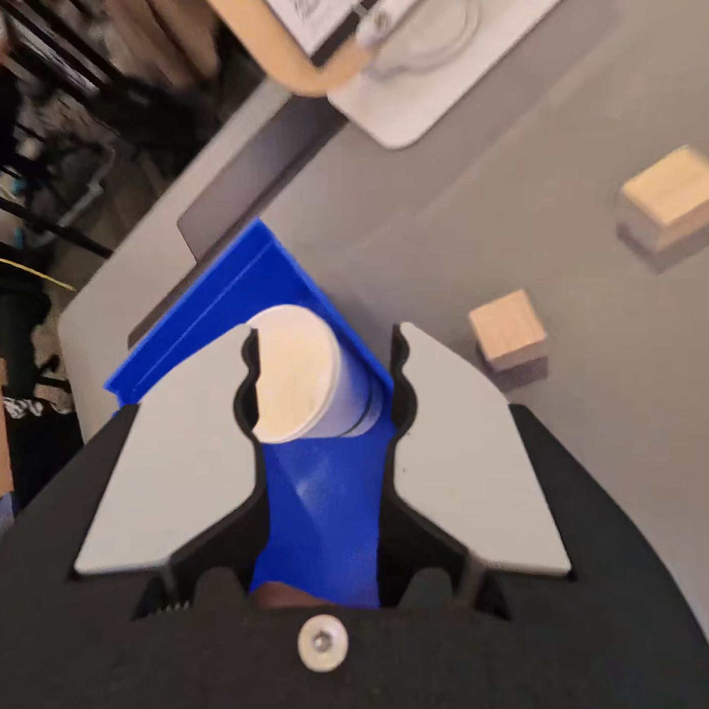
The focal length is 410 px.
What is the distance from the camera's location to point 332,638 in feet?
0.165

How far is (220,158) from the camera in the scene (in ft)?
1.801

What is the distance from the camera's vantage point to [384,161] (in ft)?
1.383

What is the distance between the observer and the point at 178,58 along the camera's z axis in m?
1.318

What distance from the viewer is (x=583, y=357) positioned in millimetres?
296

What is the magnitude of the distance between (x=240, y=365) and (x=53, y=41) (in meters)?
1.829

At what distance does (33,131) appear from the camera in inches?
91.25

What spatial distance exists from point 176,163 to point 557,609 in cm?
215.8

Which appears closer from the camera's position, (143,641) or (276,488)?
(143,641)

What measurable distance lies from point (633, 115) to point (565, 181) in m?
0.064

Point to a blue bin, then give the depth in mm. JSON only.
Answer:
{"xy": [222, 293], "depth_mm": 361}

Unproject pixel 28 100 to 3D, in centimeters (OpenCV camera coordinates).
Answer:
(-227.7, -176.4, 271.9)

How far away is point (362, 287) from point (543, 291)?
154 mm

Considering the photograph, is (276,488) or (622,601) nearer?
(622,601)

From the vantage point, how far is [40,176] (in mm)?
2286

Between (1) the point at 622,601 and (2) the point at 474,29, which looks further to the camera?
(2) the point at 474,29

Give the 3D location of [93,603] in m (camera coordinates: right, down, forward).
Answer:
(-0.036, 0.034, 0.054)

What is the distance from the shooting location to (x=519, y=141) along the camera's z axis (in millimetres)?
362
